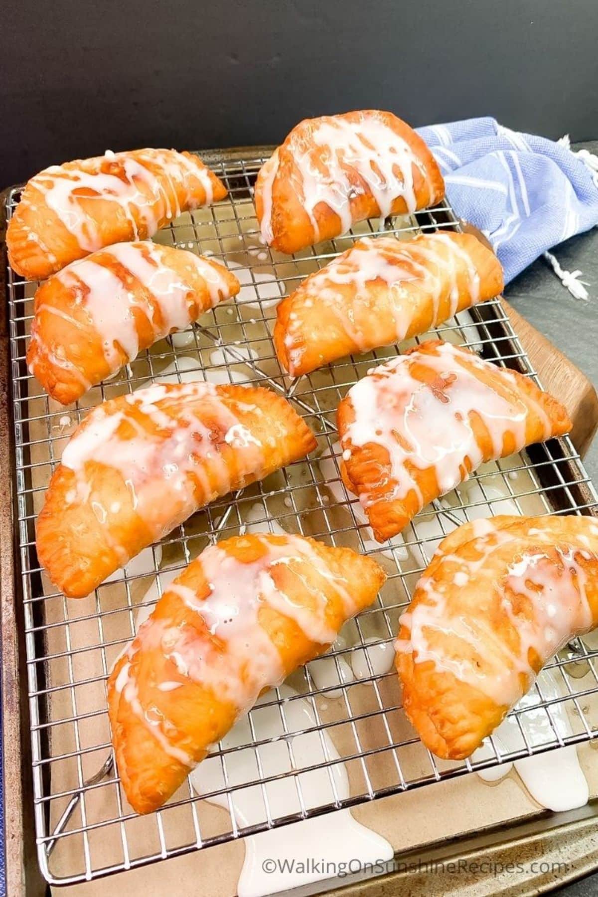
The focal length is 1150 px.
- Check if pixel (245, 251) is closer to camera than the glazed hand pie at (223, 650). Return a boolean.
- false
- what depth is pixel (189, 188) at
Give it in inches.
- 24.8 in
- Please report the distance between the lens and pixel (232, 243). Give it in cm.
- 65.4 cm
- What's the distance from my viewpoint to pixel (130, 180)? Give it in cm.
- 62.1 cm
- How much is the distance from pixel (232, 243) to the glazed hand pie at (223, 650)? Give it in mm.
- 268 mm
